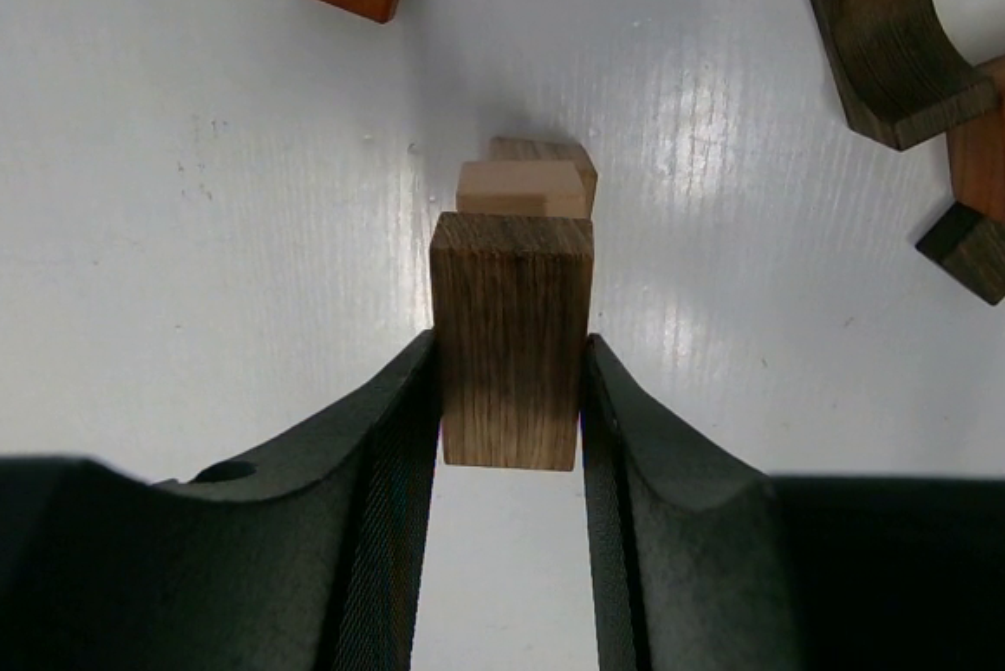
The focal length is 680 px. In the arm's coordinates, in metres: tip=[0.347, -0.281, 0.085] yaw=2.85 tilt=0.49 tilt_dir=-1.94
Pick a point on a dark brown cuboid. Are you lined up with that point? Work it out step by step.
Dark brown cuboid: pixel (512, 311)
Where the gripper would land: (511, 343)
Offset right in the picture ~ 0.000 m
Offset up in the picture ~ 0.017 m
Picture right, in the arm's axes = (cos(yaw), sin(yaw)) = (cos(2.85), sin(2.85)) = (-0.958, 0.287)
Picture up, in the arm's axes = (-sin(yaw), cos(yaw)) = (-0.287, -0.958)
Move = offset right * picture right + offset up * picture up = 0.000 * (-0.958, 0.287) + 0.017 * (-0.287, -0.958) = (-0.005, -0.016) m
Target = tip + move = (0.347, -0.281) + (-0.005, -0.016) = (0.342, -0.297) m
Distance to move = sqrt((-0.005)**2 + (-0.016)**2) = 0.017 m
Lined up (within 0.02 m)? 0.017 < 0.02, so yes
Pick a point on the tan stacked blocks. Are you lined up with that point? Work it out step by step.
Tan stacked blocks: pixel (527, 184)
Where the gripper would land: (511, 343)
Offset right in the picture ~ 0.004 m
Offset up in the picture ~ 0.029 m
Picture right, in the arm's axes = (cos(yaw), sin(yaw)) = (cos(2.85), sin(2.85)) = (-0.958, 0.287)
Picture up, in the arm's axes = (-sin(yaw), cos(yaw)) = (-0.287, -0.958)
Move = offset right * picture right + offset up * picture up = 0.004 * (-0.958, 0.287) + 0.029 * (-0.287, -0.958) = (-0.012, -0.027) m
Target = tip + move = (0.347, -0.281) + (-0.012, -0.027) = (0.335, -0.308) m
Distance to move = sqrt((-0.012)**2 + (-0.027)**2) = 0.030 m
Lined up (within 0.02 m)? 0.030 >= 0.02, so no
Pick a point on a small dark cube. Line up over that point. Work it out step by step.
Small dark cube: pixel (986, 250)
Where the gripper would land: (511, 343)
Offset right in the picture ~ 0.153 m
Offset up in the picture ~ -0.005 m, ignoring height (the point only appears above the landing spot because of the viewpoint)
Picture right, in the arm's axes = (cos(yaw), sin(yaw)) = (cos(2.85), sin(2.85)) = (-0.958, 0.287)
Picture up, in the arm's axes = (-sin(yaw), cos(yaw)) = (-0.287, -0.958)
Move = offset right * picture right + offset up * picture up = 0.153 * (-0.958, 0.287) + (-0.005) * (-0.287, -0.958) = (-0.145, 0.049) m
Target = tip + move = (0.347, -0.281) + (-0.145, 0.049) = (0.202, -0.232) m
Distance to move = sqrt((-0.145)**2 + 0.049**2) = 0.153 m
Lined up before the move (within 0.02 m)? 0.153 >= 0.02, so no
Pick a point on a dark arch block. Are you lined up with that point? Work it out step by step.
Dark arch block: pixel (889, 16)
Where the gripper would land: (511, 343)
Offset right in the picture ~ 0.108 m
Offset up in the picture ~ 0.066 m
Picture right, in the arm's axes = (cos(yaw), sin(yaw)) = (cos(2.85), sin(2.85)) = (-0.958, 0.287)
Picture up, in the arm's axes = (-sin(yaw), cos(yaw)) = (-0.287, -0.958)
Move = offset right * picture right + offset up * picture up = 0.108 * (-0.958, 0.287) + 0.066 * (-0.287, -0.958) = (-0.122, -0.032) m
Target = tip + move = (0.347, -0.281) + (-0.122, -0.032) = (0.225, -0.313) m
Distance to move = sqrt((-0.122)**2 + (-0.032)**2) = 0.126 m
Lined up (within 0.02 m)? 0.126 >= 0.02, so no
